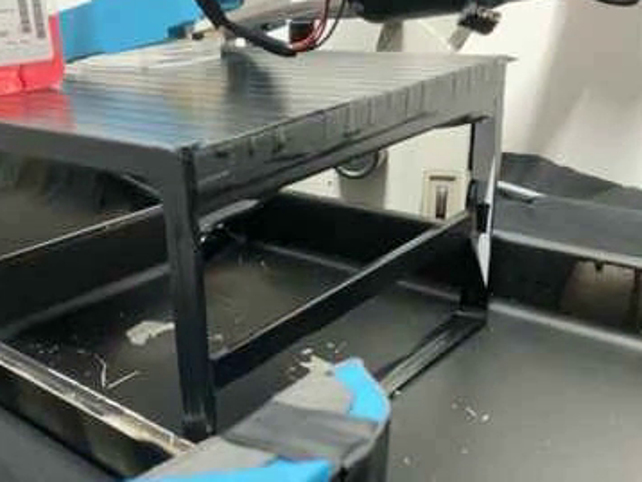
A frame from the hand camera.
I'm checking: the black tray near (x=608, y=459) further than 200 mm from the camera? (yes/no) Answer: Yes.
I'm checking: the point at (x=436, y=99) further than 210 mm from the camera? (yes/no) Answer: Yes.
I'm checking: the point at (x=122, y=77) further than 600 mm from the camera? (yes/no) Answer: No.
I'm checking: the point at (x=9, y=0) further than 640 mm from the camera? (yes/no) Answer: No.
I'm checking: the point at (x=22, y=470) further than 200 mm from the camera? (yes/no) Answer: Yes.
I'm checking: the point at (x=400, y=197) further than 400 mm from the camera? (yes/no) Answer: Yes.
